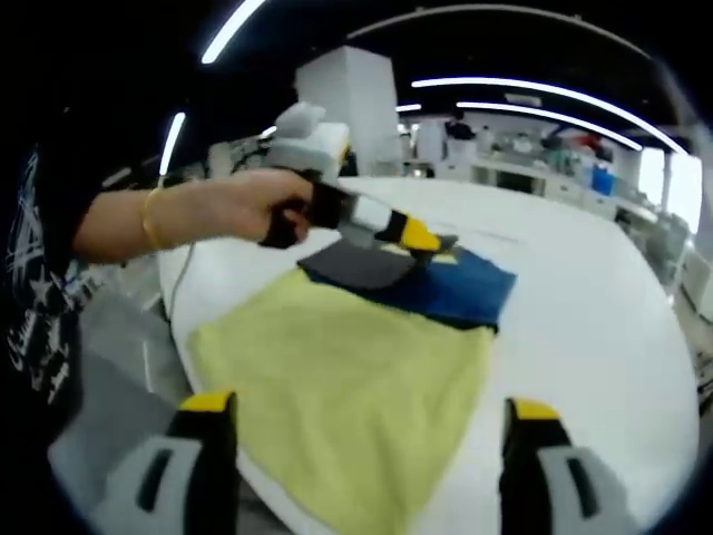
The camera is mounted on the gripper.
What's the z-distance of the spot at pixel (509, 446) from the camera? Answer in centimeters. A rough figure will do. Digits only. 7
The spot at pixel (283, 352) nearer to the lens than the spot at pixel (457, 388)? no
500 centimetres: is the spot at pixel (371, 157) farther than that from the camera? no
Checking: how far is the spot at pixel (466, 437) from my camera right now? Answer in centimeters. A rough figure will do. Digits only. 15
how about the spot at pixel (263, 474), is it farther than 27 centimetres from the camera no
